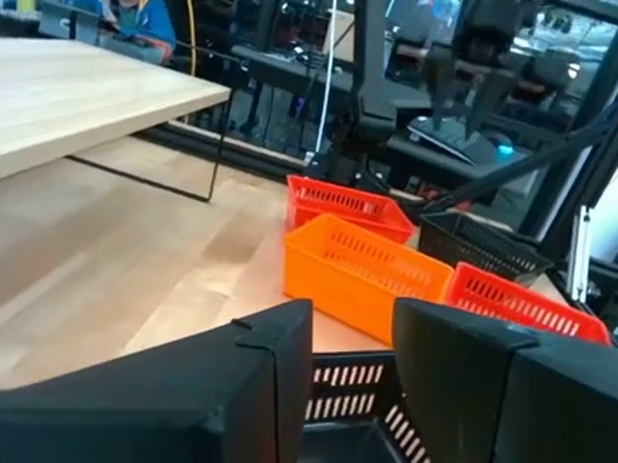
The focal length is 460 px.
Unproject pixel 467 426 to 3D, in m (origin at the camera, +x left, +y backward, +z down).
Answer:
(-0.024, -0.070, 0.030)

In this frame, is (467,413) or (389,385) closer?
(467,413)

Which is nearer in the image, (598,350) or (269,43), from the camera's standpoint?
(598,350)

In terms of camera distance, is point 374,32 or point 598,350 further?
point 374,32

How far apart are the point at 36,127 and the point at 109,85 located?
0.529 feet

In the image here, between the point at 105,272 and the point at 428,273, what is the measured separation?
0.312m

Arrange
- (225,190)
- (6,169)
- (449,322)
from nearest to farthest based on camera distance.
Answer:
(449,322) < (6,169) < (225,190)

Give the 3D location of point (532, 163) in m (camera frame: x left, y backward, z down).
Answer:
(-0.344, -0.712, -0.104)

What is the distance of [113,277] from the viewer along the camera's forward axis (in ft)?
1.320

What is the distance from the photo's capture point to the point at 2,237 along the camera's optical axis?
0.411 meters

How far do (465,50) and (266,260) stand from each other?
0.326m

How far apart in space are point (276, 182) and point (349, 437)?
52.9cm

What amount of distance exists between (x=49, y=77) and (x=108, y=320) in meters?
0.199

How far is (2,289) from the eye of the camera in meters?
0.346

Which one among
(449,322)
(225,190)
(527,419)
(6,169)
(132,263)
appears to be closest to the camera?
(527,419)

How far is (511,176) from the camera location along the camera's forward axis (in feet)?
2.374

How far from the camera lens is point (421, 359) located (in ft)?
0.284

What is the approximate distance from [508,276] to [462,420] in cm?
53.3

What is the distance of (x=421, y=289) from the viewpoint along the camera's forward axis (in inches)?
19.03

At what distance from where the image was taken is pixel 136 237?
0.478m

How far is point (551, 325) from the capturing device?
1.516 feet

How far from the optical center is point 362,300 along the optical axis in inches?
16.62

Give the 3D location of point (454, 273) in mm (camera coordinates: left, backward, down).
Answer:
(-147, -467, 43)
